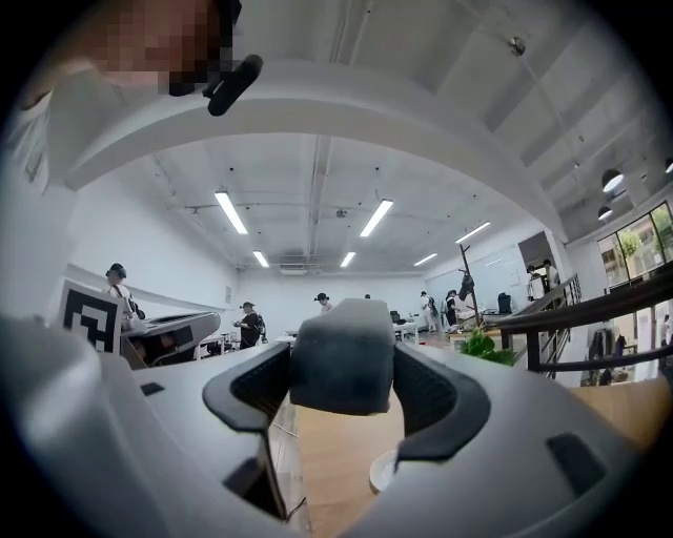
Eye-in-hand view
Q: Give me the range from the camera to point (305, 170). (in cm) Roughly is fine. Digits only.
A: 247
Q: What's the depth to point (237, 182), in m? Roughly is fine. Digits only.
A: 2.42
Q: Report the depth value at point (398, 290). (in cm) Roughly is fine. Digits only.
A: 686
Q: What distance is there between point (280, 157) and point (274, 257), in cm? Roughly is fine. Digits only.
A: 429
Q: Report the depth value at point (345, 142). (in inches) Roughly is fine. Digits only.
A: 82
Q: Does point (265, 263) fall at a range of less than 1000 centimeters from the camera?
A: Yes.
